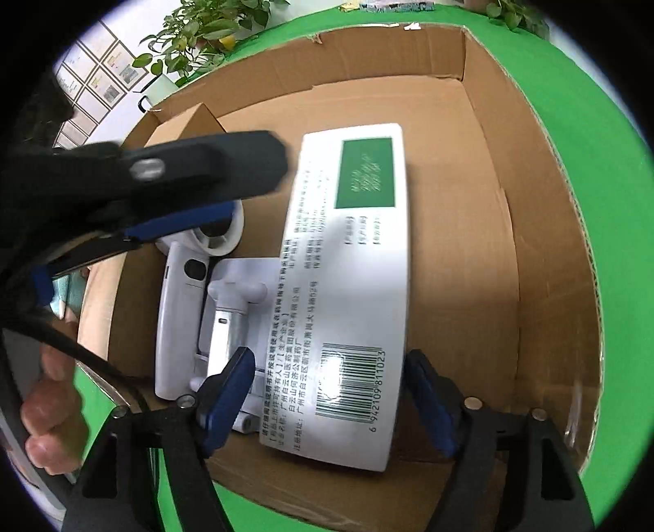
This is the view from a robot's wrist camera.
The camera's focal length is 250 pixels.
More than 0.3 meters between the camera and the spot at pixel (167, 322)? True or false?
false
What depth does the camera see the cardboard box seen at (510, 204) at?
about 0.135 meters
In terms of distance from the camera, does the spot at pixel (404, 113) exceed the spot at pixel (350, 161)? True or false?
true
